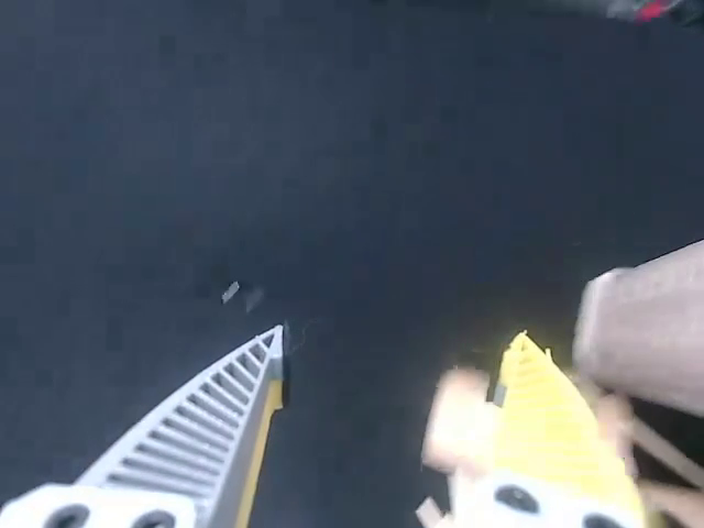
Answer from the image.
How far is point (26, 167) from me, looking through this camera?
Roughly 38.4 centimetres from the viewpoint.

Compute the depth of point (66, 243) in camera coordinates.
The depth is 36.9 centimetres.

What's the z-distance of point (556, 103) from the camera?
37.4 centimetres.

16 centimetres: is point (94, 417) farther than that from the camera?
yes

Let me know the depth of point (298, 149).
The camera is 37.7 centimetres from point (298, 149).

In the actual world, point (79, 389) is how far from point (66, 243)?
Looks like 10.7 centimetres.

